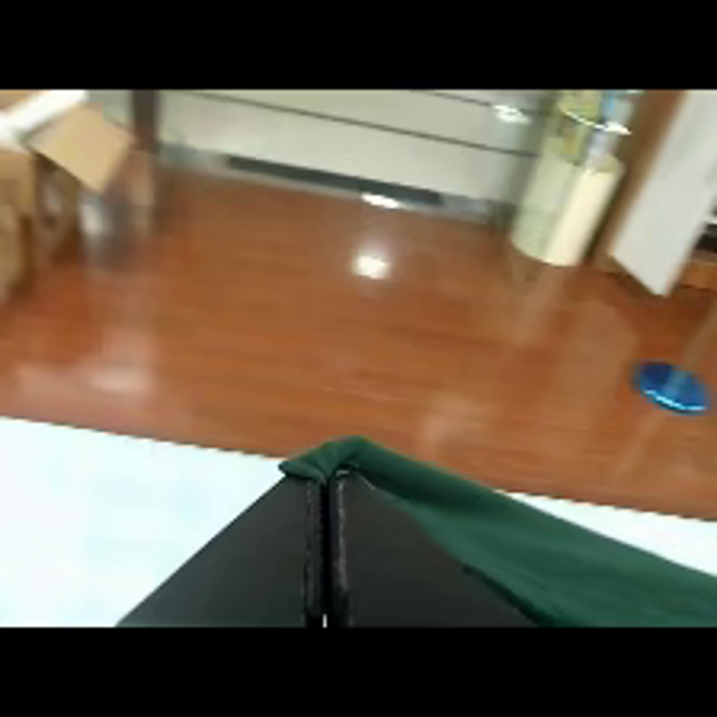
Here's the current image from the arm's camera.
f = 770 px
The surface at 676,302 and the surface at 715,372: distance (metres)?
about 0.297 metres

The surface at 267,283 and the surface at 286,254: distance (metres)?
about 0.133 metres

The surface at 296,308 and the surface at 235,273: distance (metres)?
about 0.159 metres

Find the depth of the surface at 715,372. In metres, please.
about 1.742 metres

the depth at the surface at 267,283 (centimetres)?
about 161.8 centimetres

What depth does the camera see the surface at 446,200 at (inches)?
about 85.7 inches

